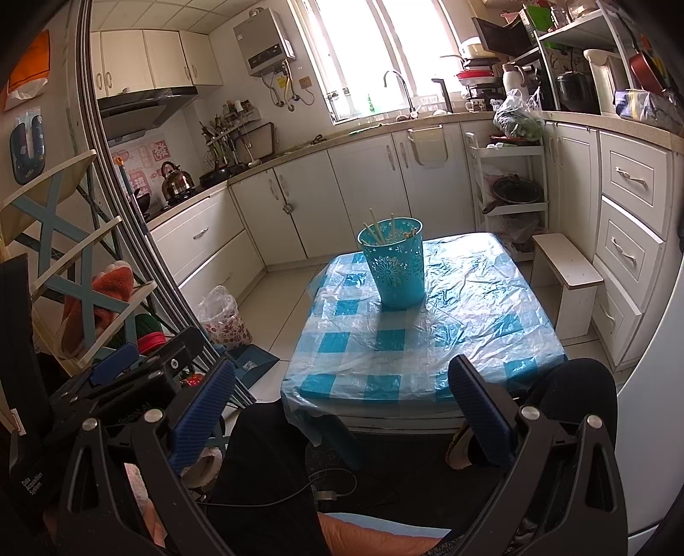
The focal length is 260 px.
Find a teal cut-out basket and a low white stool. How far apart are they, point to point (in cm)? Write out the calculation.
Teal cut-out basket: at (397, 265), depth ≈ 48.0 cm
Low white stool: at (559, 261), depth ≈ 71.1 cm
Offset across the image ≈ 69.3 cm
Depth offset = 71.1 - 48.0 = 23.1 cm
Total distance = sqrt(offset across the image^2 + depth offset^2) = sqrt(69.3^2 + 23.1^2) = 73.0 cm
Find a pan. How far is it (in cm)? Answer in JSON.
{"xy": [511, 190], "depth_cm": 104.6}
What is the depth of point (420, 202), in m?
1.370
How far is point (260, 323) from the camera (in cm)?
143.4
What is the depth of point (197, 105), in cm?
161.3
